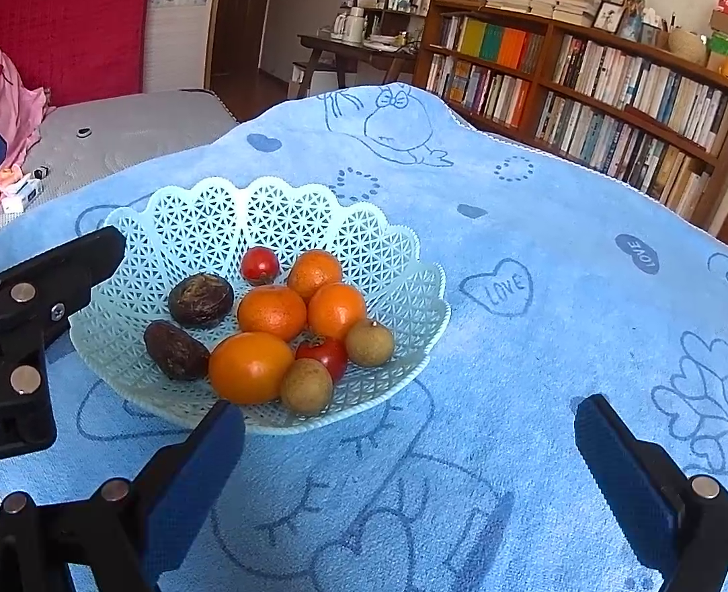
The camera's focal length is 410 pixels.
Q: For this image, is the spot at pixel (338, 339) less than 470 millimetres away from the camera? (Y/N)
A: Y.
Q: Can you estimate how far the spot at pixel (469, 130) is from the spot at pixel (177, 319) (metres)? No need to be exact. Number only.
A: 0.52
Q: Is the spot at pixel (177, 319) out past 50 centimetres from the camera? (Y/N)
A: N.
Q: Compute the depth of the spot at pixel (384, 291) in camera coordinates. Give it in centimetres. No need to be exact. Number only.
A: 27
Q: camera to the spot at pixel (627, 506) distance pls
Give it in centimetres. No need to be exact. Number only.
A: 7
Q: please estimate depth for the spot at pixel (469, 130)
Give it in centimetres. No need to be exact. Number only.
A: 59
